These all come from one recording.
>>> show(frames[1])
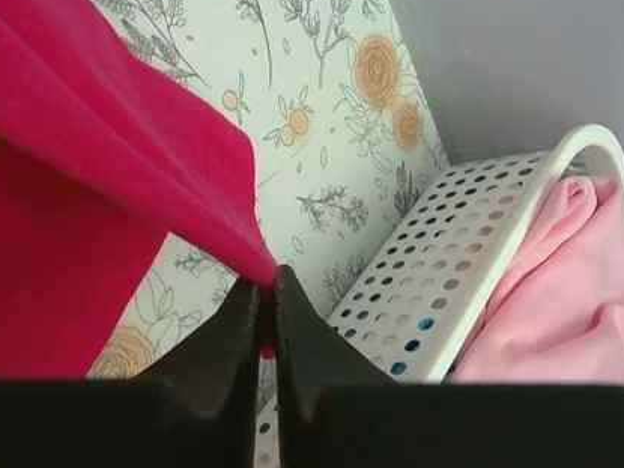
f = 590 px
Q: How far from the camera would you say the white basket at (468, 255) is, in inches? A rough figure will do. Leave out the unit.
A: 11
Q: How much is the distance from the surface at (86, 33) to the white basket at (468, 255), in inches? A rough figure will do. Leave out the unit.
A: 7
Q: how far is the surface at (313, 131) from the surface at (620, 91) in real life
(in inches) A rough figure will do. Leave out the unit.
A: 7
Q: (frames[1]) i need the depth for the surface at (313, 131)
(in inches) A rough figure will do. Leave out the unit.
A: 11
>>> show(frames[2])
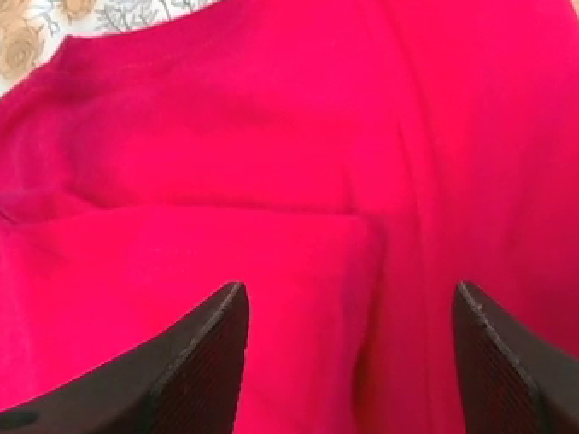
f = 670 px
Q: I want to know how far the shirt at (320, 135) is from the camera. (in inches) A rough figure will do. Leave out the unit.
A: 9
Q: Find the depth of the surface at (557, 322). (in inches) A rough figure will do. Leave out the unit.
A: 7
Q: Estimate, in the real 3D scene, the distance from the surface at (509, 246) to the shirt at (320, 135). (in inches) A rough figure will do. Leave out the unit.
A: 3
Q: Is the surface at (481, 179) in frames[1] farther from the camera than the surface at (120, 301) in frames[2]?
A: yes
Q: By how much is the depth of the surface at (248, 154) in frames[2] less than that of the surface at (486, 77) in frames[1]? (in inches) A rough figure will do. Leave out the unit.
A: 4
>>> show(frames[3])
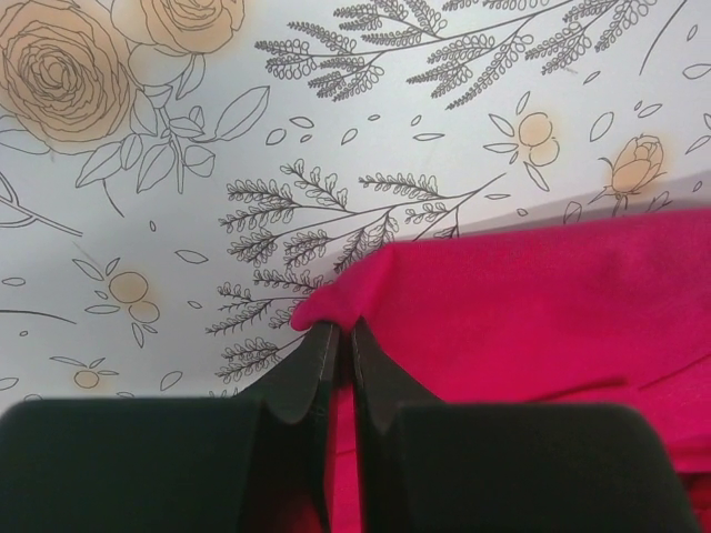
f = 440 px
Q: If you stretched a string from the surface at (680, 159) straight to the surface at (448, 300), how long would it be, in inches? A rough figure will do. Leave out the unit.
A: 3
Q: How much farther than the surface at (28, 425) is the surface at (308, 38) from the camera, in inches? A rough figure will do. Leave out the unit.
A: 3
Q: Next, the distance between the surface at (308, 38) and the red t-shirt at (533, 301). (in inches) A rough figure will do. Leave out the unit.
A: 4
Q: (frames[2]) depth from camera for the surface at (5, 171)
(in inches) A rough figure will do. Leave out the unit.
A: 12
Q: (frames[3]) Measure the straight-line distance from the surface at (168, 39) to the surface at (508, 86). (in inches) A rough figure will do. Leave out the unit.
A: 4
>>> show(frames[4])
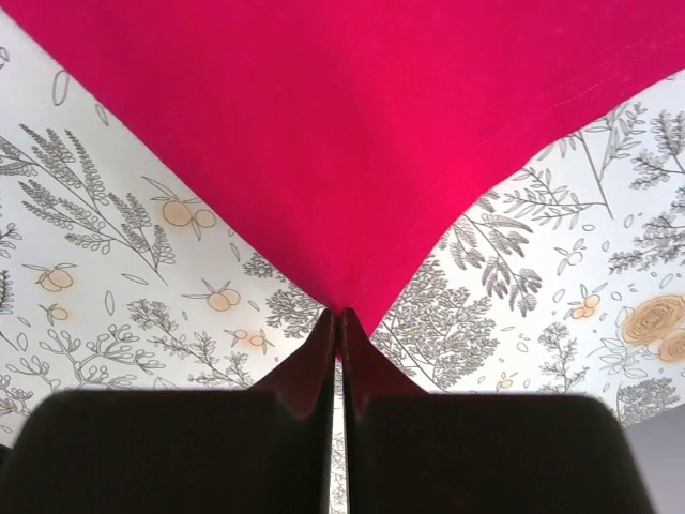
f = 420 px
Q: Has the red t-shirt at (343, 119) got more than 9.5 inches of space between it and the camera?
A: no
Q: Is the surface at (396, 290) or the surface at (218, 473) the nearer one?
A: surface at (218, 473)
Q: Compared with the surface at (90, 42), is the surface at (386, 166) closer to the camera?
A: no
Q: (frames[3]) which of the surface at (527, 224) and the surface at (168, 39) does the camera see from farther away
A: surface at (527, 224)
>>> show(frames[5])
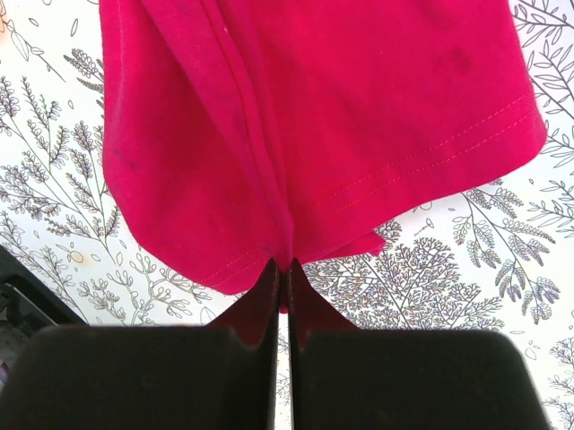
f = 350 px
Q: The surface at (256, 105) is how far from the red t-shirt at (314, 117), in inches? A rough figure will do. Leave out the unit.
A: 1
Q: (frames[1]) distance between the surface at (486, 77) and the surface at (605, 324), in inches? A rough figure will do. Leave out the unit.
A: 6
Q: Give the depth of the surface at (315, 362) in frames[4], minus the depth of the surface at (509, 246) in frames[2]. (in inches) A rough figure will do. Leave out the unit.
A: -4
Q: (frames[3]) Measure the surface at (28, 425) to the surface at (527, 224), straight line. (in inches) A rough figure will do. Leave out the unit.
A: 6
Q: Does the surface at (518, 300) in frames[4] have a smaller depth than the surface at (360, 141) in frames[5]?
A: no
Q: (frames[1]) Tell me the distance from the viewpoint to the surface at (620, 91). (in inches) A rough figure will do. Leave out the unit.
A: 13
